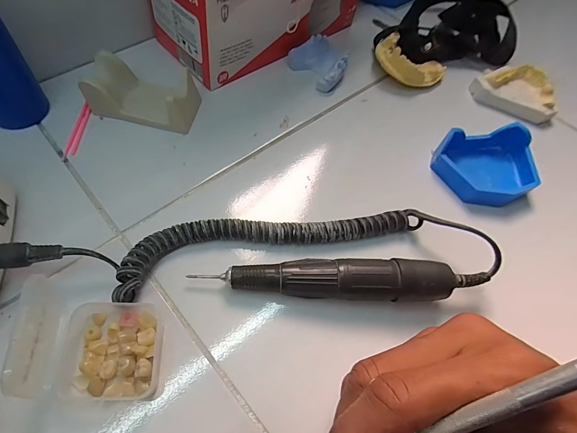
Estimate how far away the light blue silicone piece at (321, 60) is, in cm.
32.7
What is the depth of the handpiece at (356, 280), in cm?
21.9
